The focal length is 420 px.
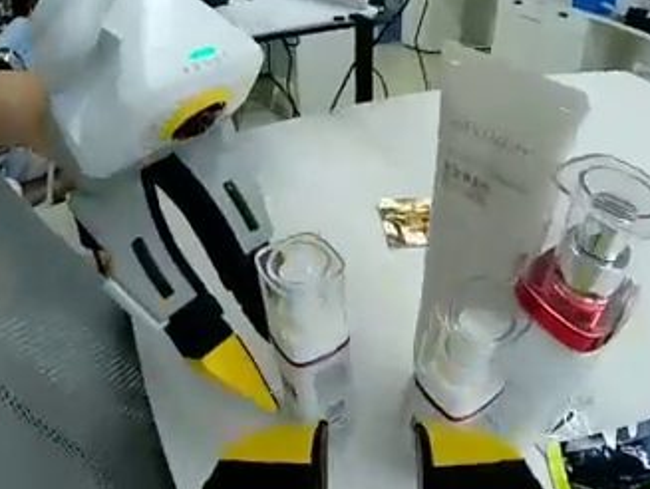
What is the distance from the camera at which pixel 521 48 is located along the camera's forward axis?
2337mm

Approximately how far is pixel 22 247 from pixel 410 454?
0.272m

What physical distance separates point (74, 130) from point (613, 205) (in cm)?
16.6

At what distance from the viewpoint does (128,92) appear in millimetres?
108

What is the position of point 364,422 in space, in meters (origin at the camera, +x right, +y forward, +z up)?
(0.020, 0.221, -0.100)

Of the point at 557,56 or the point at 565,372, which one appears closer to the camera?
the point at 565,372

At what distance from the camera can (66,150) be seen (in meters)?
0.129

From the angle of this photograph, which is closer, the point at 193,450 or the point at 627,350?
the point at 193,450

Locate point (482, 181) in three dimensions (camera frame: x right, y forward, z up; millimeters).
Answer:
(54, 138, 22)

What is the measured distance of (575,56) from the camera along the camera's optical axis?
1989mm

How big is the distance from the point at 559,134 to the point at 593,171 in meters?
0.016

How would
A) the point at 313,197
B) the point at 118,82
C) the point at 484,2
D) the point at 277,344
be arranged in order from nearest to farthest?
the point at 118,82 < the point at 277,344 < the point at 313,197 < the point at 484,2

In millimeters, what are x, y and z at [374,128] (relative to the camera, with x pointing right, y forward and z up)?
(61, 516, 147)

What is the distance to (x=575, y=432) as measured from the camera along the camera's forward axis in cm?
19.5

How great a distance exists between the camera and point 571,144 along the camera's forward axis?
0.349 feet

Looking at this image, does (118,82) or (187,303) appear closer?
(118,82)

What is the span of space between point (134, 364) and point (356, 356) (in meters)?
0.163

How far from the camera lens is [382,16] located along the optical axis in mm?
548

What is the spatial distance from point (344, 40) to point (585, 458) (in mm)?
2061

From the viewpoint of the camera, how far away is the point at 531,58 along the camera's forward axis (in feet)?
7.538

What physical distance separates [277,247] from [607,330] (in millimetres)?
118

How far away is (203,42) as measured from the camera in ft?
0.381

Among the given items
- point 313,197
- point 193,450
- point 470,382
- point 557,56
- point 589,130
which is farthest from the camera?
point 557,56
